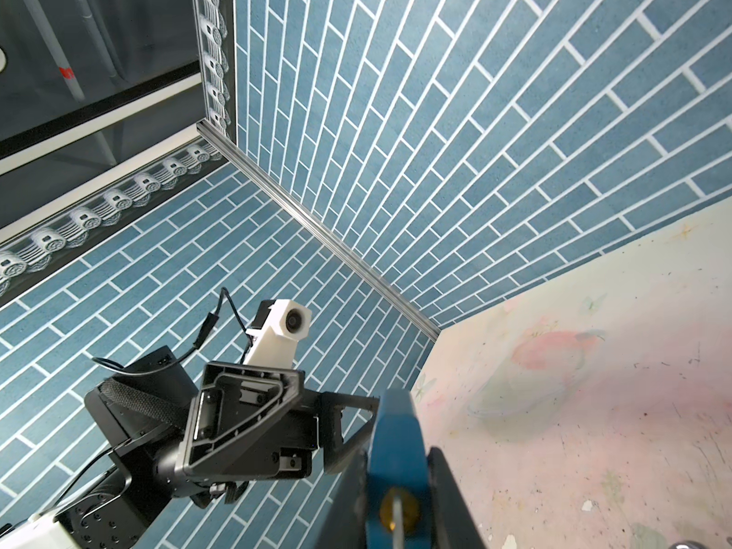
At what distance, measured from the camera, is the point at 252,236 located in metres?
0.932

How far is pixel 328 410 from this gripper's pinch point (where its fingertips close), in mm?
189

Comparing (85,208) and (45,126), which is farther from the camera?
(45,126)

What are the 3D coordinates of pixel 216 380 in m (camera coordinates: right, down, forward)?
(-0.091, 0.062, 0.197)

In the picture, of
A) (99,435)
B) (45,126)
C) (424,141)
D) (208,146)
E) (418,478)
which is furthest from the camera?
(45,126)

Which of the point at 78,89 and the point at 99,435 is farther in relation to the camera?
the point at 78,89

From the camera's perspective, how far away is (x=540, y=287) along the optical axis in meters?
0.632

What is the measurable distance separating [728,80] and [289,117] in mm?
759

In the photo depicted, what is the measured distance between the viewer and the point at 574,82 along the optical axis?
41.2 centimetres

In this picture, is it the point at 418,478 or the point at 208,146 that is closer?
the point at 418,478

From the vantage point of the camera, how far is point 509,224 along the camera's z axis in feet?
1.999

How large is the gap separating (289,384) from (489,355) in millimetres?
548

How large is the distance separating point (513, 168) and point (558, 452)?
1.386 ft

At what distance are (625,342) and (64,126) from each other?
2618mm

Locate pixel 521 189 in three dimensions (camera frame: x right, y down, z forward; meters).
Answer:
(0.288, -0.145, 0.550)

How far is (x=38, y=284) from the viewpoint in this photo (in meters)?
0.729

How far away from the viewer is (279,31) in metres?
0.637

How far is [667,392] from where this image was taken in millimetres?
287

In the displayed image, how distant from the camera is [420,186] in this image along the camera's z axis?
2.237 ft

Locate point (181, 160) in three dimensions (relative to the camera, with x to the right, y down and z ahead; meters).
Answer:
(-0.520, -0.300, 0.948)

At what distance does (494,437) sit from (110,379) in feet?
1.556

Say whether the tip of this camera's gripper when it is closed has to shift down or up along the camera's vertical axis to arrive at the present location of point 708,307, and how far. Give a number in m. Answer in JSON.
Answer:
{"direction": "up", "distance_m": 0.021}

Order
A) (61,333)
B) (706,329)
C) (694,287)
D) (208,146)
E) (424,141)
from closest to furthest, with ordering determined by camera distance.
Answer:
(706,329), (694,287), (424,141), (61,333), (208,146)

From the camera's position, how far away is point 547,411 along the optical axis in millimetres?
405

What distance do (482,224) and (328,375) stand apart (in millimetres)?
546

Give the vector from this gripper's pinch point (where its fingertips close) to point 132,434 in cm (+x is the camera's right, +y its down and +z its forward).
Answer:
(-18.9, 6.4, 16.4)

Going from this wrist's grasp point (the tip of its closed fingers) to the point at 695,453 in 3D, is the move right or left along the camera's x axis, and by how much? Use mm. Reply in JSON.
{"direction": "right", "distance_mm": 279}
